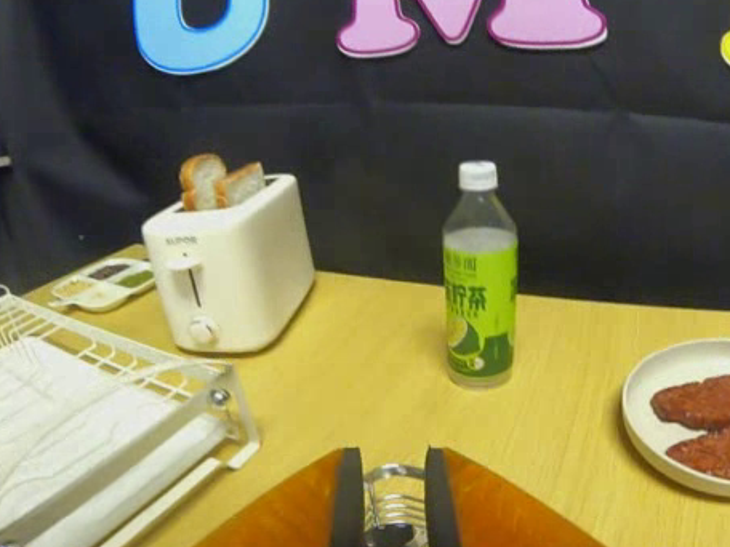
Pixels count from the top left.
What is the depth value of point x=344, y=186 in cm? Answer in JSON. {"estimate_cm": 74}
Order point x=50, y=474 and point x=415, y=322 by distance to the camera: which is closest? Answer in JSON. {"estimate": "point x=50, y=474"}
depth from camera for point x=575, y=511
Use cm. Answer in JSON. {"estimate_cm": 30}
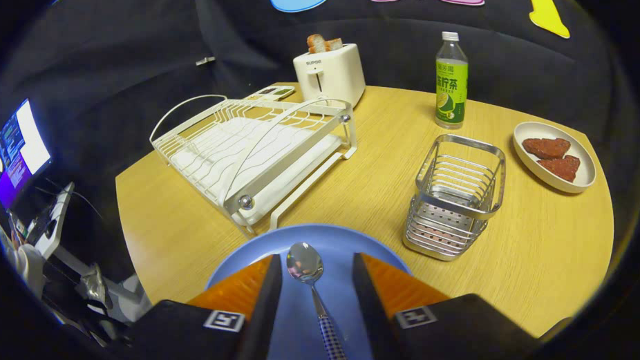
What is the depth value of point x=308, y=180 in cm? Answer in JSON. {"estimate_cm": 33}
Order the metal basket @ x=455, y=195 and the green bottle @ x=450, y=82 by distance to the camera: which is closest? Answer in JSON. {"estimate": "metal basket"}
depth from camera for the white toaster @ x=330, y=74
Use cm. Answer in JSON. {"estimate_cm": 43}
